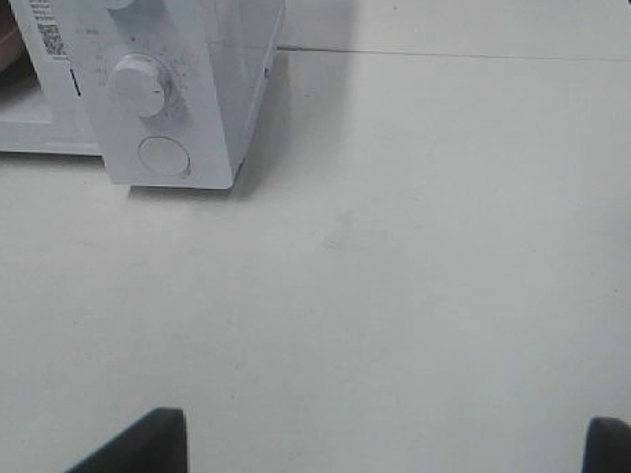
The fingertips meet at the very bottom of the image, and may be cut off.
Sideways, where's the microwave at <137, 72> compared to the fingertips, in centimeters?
15.4 cm left
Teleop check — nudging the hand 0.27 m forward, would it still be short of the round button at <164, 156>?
Yes
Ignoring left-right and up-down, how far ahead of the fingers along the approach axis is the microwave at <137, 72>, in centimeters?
36.0 cm
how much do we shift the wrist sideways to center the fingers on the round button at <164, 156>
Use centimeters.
15.7 cm left
